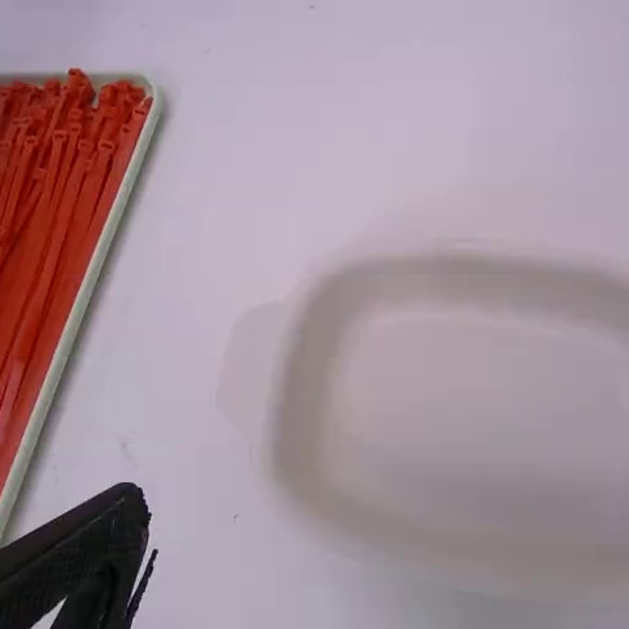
For someone standing behind the camera and looking the same way, is the pale-rimmed tray at pixel (92, 279) to their right or left?
[a] right [b] left
[b]
To bring the pale-rimmed tray at pixel (92, 279) to the middle of the view, should the image content be dragged left or right?
[a] right [b] left
[a]
